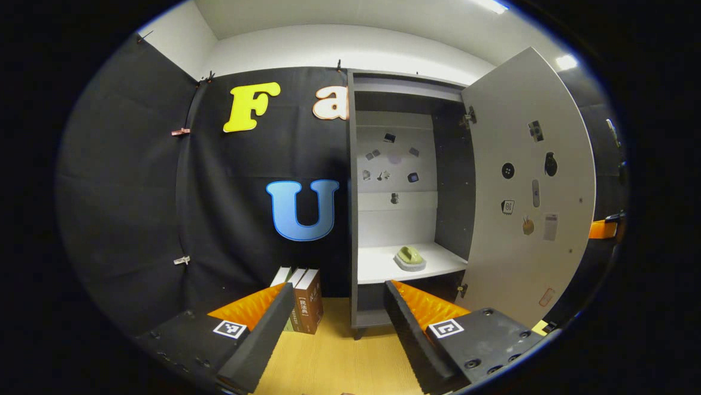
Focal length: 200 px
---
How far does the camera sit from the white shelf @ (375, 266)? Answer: 54.9 centimeters
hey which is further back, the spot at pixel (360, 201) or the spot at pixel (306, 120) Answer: the spot at pixel (306, 120)
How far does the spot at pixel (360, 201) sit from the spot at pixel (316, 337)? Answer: 63.2 centimeters
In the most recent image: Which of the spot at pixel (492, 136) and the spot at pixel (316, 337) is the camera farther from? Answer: the spot at pixel (316, 337)
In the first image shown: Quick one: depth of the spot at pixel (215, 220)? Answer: 73.8 centimeters
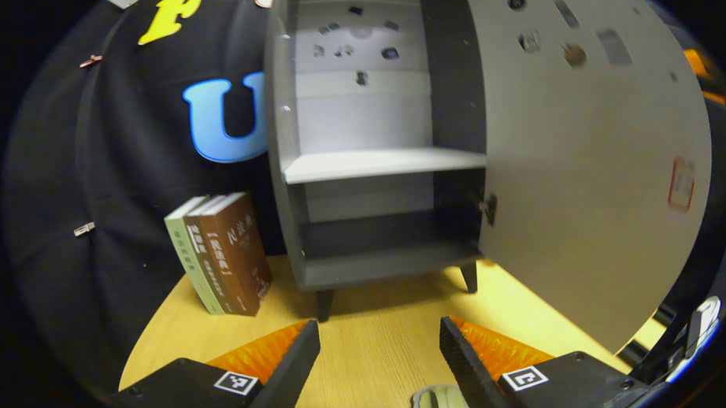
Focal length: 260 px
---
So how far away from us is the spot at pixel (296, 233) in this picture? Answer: 40.7 centimeters
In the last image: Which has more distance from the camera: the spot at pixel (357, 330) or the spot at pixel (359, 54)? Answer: the spot at pixel (359, 54)
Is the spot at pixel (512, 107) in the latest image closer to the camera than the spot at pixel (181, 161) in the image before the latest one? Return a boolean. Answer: true
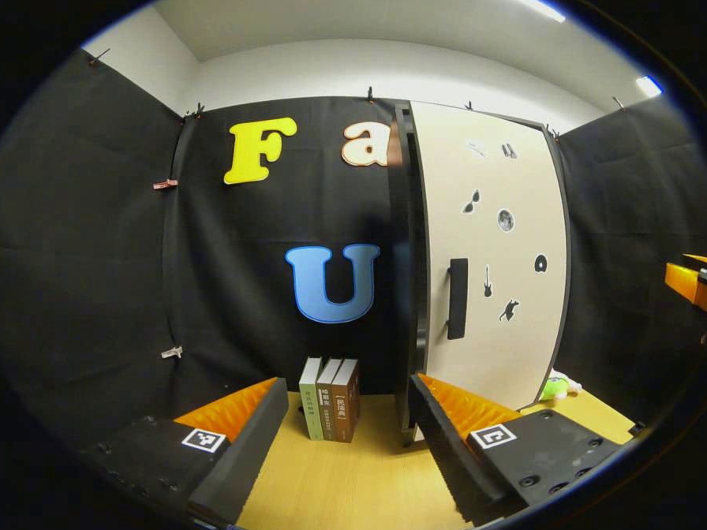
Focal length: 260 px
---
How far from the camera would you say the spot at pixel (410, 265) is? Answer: 46.6 centimeters
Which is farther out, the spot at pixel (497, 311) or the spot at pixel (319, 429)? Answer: the spot at pixel (319, 429)
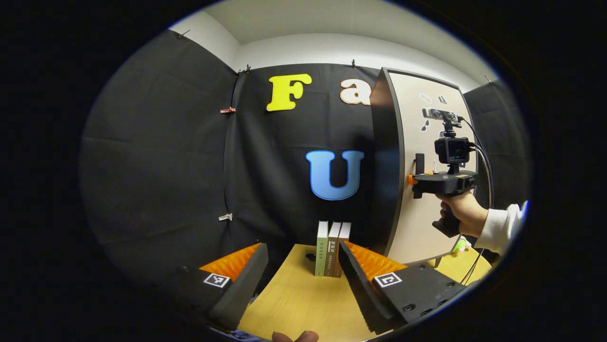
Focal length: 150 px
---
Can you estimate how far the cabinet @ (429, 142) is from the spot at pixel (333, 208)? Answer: 66.8 centimeters
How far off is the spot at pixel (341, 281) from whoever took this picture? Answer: 49.6 centimeters
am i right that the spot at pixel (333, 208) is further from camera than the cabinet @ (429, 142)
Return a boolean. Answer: true
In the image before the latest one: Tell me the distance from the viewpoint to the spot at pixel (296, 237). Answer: 88.4 centimeters
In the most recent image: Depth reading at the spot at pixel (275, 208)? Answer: 86.9 centimeters
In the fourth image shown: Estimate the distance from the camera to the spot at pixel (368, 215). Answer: 84.2 centimeters
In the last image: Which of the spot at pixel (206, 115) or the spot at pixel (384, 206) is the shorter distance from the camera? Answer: the spot at pixel (384, 206)
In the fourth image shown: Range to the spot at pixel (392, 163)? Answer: 44.8 centimeters
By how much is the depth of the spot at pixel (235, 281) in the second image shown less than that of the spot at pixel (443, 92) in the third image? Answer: 43.9 centimeters
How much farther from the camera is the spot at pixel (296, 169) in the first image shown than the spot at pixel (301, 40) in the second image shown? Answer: 33.3 centimeters
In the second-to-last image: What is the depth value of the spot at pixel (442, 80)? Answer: 88.6 centimeters
